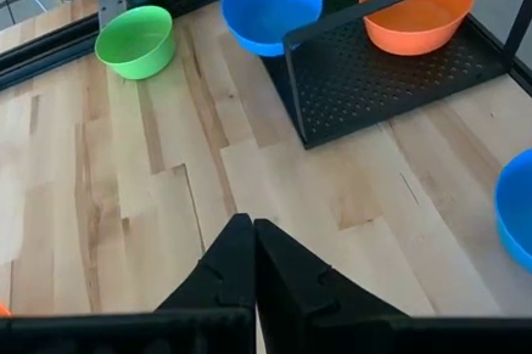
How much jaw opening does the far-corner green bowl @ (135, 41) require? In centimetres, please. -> The far-corner green bowl @ (135, 41): about 11.4 centimetres.
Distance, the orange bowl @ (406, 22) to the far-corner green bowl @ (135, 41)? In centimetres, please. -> approx 38.4 centimetres
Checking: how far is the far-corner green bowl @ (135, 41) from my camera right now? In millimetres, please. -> Approximately 614 millimetres.
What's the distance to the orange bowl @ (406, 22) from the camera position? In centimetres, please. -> Around 47.7 centimetres.
